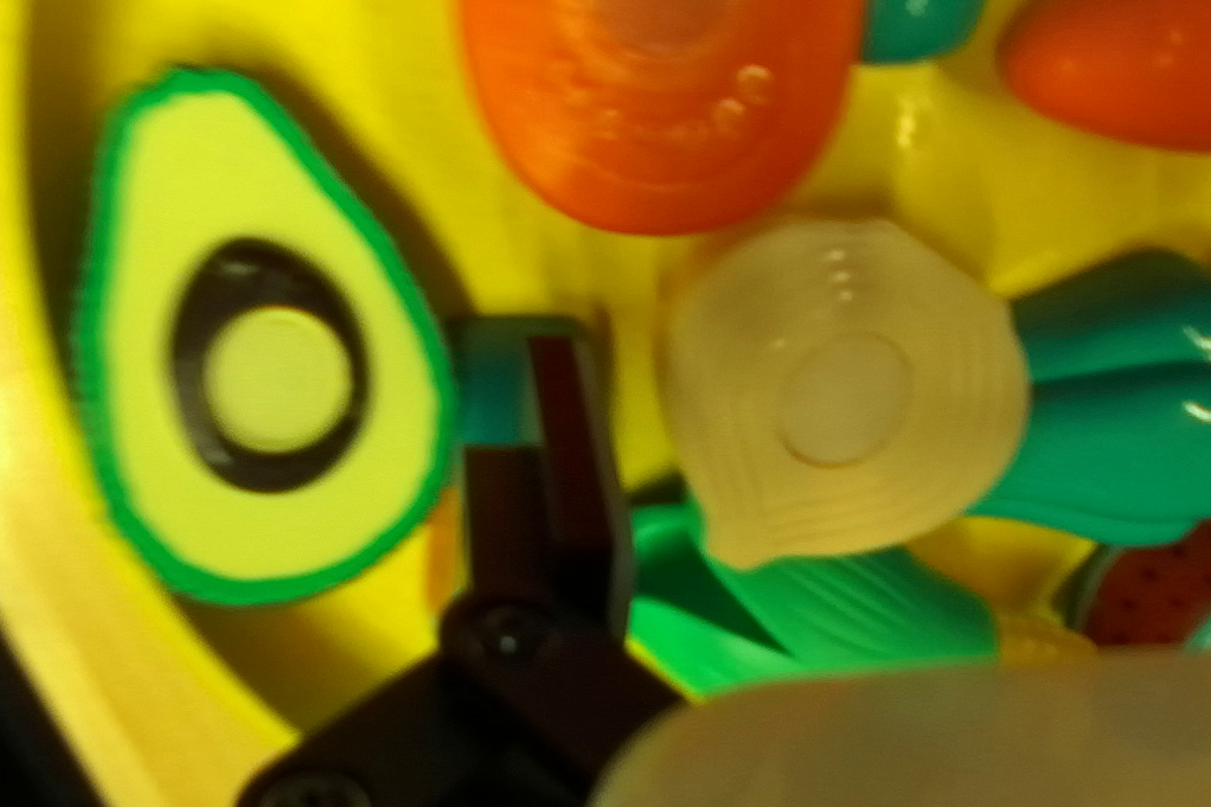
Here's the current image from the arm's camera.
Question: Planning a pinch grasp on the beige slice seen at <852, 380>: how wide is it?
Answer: approx. 4.8 centimeters

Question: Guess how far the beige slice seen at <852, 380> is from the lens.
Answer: approx. 16.7 centimeters

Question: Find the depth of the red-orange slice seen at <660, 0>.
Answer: approx. 14.0 centimeters

